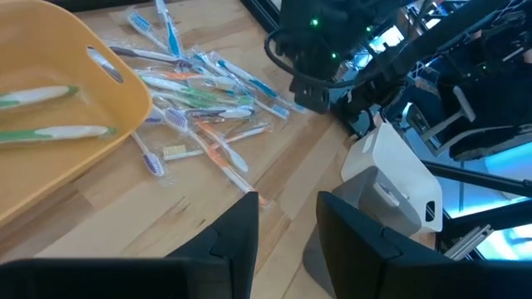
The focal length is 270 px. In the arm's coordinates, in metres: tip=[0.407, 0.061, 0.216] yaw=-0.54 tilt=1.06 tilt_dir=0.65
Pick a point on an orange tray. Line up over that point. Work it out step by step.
Orange tray: at (46, 38)
Where the gripper would land: (153, 276)
Offset right in the picture ≈ -0.159 m
Offset up in the picture ≈ 0.188 m
Picture right, in the arm's axes = (cos(yaw), sin(yaw)) = (cos(-0.54), sin(-0.54)) = (0.858, -0.514)
Picture up, in the arm's axes = (-sin(yaw), cos(yaw)) = (0.514, 0.858)
Move = offset right · picture right + offset up · picture up = -0.159 · (0.858, -0.514) + 0.188 · (0.514, 0.858) = (-0.040, 0.243) m
Target = tip + move = (0.407, 0.061) + (-0.040, 0.243) = (0.367, 0.304) m
Distance to move = √((-0.040)² + 0.243²) = 0.246 m
Lined up already (within 0.02 m)? 0.246 ≥ 0.02, so no
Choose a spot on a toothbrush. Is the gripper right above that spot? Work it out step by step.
Toothbrush: at (28, 96)
Where the gripper would land: (153, 276)
Offset right in the picture ≈ -0.155 m
Offset up in the picture ≈ 0.138 m
Picture right, in the arm's axes = (cos(yaw), sin(yaw)) = (cos(-0.54), sin(-0.54)) = (0.858, -0.514)
Picture up, in the arm's axes = (-sin(yaw), cos(yaw)) = (0.514, 0.858)
Move = offset right · picture right + offset up · picture up = -0.155 · (0.858, -0.514) + 0.138 · (0.514, 0.858) = (-0.062, 0.198) m
Target = tip + move = (0.407, 0.061) + (-0.062, 0.198) = (0.345, 0.259) m
Distance to move = √((-0.062)² + 0.198²) = 0.207 m
Lined up (within 0.02 m)? 0.207 ≥ 0.02, so no
